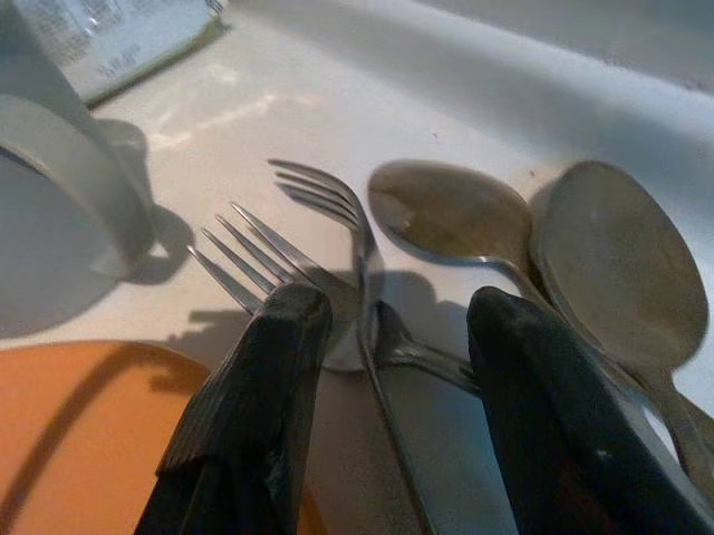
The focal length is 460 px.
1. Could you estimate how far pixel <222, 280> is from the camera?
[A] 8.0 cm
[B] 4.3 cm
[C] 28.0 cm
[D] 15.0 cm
D
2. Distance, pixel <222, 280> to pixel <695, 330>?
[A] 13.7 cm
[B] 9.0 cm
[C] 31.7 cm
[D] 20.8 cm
A
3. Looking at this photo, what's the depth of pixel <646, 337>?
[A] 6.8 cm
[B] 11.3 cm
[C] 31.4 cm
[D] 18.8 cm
B
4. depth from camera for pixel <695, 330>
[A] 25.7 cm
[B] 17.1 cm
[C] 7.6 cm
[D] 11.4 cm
D
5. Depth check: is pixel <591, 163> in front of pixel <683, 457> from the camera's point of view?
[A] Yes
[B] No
B
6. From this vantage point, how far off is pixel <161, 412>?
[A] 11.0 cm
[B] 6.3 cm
A
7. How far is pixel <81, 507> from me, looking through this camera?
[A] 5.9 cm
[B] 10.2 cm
B
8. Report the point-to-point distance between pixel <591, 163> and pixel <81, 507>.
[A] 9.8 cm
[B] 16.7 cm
B
